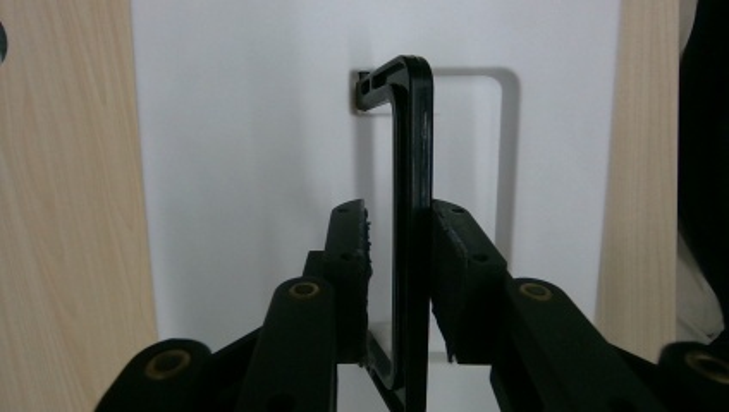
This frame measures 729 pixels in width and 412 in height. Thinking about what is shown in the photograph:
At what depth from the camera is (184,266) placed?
303mm

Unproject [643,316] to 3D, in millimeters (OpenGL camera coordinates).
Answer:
(213, -85, -280)

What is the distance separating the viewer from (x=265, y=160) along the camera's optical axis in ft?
0.933

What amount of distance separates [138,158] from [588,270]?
359 millimetres

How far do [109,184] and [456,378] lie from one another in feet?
1.049

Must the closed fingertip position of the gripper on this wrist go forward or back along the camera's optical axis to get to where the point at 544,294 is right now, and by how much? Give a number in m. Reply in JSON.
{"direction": "back", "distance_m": 0.039}

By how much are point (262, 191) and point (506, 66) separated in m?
0.202

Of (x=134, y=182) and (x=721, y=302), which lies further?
(x=721, y=302)

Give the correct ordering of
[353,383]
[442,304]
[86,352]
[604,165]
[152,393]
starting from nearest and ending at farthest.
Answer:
[152,393], [442,304], [604,165], [353,383], [86,352]

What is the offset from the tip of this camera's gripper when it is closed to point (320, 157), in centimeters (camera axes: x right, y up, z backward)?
(-4.2, 4.3, -16.9)

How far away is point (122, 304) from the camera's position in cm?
31.4

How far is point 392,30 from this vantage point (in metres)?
0.265

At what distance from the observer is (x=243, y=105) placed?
11.02 inches

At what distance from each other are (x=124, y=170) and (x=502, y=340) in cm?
31.7

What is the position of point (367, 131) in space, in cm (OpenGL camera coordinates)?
(0.3, 5.5, -27.6)

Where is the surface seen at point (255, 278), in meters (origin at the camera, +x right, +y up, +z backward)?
(-0.086, -0.059, -0.299)

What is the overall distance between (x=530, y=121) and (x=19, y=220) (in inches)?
16.47

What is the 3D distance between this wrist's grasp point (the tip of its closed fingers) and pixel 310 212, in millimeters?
183

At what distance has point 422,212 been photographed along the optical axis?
4.01 inches

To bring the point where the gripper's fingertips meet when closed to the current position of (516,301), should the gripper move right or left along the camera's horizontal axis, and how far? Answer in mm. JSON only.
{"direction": "right", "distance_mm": 19}

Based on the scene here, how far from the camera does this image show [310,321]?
0.065 m

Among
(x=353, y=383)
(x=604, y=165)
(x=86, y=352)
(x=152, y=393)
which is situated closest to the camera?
(x=152, y=393)

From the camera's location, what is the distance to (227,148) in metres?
0.285

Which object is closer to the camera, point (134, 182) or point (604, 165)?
point (604, 165)

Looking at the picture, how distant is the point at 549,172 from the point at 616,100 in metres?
0.066

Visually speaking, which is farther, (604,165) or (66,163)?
(66,163)

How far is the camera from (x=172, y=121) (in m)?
0.285
